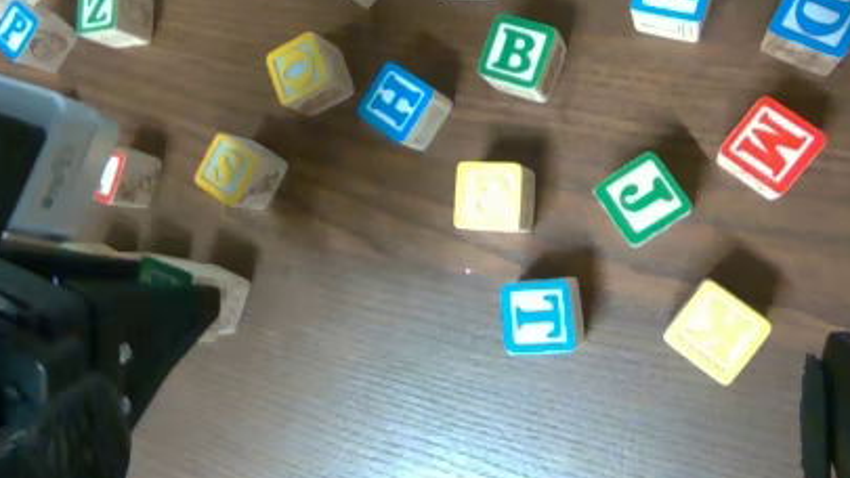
If a perception system reported the green cube at pixel x=647, y=204's side relative to the gripper in the camera view without error, which side would it report, left or right?
a. left
b. right

b

If this image were projected onto a see-through screen, is the yellow cube at pixel x=716, y=334 on the right or left for viewers on the projector's side?
a. left
b. right

b

